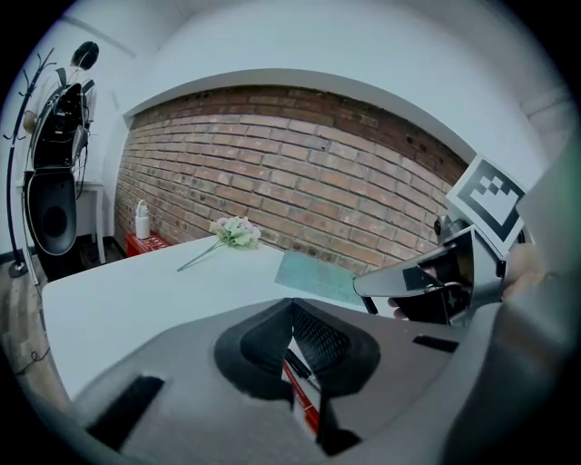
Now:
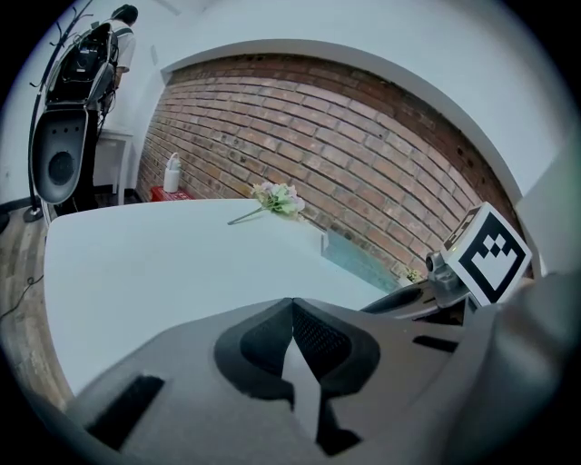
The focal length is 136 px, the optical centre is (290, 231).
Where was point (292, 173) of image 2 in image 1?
[247, 203]
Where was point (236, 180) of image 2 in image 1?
[199, 218]
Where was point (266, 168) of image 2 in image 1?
[223, 202]
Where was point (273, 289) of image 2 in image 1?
hidden
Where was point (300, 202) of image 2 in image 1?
[256, 230]
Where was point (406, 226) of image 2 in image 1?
[368, 229]
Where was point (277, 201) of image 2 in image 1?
[230, 235]
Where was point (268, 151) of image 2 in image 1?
[222, 186]
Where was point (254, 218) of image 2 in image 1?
[207, 257]
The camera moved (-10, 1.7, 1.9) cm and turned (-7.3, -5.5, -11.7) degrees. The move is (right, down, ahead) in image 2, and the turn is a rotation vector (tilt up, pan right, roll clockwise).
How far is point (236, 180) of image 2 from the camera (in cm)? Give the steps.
Match in image 1: (199, 218)
Lens distortion: too large to triangulate
Depth ≈ 60.5 cm
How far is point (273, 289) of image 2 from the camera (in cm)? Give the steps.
Match in image 1: hidden, so can't triangulate
Depth ≈ 16.0 cm
